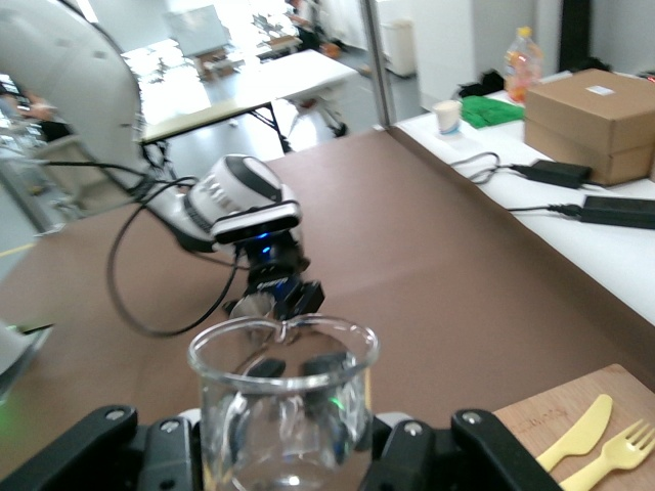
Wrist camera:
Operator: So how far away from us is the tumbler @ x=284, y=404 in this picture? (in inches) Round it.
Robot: About 4 inches.
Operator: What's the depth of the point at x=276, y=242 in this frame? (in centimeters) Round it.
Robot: About 45 centimeters.
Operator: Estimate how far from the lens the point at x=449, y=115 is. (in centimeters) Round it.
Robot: About 107 centimeters.
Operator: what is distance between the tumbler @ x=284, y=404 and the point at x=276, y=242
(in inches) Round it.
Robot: About 14 inches.
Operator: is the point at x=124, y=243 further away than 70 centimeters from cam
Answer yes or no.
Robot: Yes.
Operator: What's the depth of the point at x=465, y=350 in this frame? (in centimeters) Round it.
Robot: About 51 centimeters.
